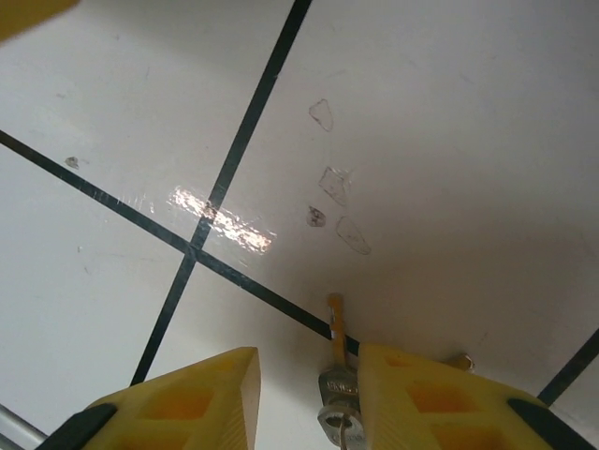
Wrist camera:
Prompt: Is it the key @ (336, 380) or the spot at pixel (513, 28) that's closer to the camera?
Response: The spot at pixel (513, 28)

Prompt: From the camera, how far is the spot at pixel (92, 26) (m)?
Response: 0.099 meters

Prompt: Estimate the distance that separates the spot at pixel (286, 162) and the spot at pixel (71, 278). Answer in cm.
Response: 8.2 centimeters

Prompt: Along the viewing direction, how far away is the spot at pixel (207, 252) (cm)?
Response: 10.6 centimeters

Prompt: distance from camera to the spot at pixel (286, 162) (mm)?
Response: 95 millimeters

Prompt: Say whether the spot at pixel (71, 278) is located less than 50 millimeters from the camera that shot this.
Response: No

